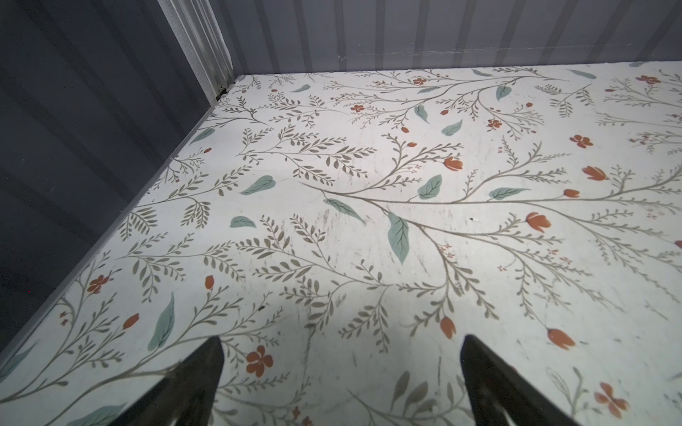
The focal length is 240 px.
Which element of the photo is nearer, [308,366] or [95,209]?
[308,366]

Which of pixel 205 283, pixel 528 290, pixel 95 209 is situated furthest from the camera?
pixel 95 209

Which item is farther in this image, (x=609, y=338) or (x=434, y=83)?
(x=434, y=83)

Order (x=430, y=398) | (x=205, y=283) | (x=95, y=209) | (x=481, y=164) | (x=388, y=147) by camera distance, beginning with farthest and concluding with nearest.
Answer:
(x=95, y=209) > (x=388, y=147) > (x=481, y=164) > (x=205, y=283) > (x=430, y=398)

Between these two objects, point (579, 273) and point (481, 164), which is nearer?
point (579, 273)

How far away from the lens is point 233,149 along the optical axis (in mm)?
257

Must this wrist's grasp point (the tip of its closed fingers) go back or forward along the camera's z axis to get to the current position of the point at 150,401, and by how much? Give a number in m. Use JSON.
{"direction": "back", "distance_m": 0.030}

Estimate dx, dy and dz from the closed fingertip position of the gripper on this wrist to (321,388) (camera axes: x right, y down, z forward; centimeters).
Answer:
(-0.9, 3.5, 3.1)

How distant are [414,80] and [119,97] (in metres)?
0.35

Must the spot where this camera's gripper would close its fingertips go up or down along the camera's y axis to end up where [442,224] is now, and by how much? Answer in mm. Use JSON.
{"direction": "up", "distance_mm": 43}

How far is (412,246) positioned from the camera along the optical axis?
16.8 centimetres

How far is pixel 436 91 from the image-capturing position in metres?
0.29

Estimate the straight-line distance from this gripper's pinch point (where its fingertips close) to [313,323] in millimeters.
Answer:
54

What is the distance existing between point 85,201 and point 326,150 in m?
0.26

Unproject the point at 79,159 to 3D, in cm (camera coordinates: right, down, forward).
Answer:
(-26.6, -5.1, 24.3)

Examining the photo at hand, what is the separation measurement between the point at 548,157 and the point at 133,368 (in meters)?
0.33

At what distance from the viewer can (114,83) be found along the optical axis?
269 millimetres

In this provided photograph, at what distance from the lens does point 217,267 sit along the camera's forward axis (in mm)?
174

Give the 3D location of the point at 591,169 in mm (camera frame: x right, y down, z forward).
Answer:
(203, -33, 194)

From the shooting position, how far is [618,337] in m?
0.13

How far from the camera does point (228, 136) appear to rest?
0.894 feet

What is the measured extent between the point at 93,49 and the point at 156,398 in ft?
1.14

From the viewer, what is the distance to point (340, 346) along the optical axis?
0.14m

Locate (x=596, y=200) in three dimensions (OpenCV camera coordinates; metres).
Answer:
(0.189, -0.009, 0.177)

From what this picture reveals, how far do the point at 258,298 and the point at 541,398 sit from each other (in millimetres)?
143

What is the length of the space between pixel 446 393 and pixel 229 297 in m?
0.14

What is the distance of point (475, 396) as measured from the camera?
85 millimetres
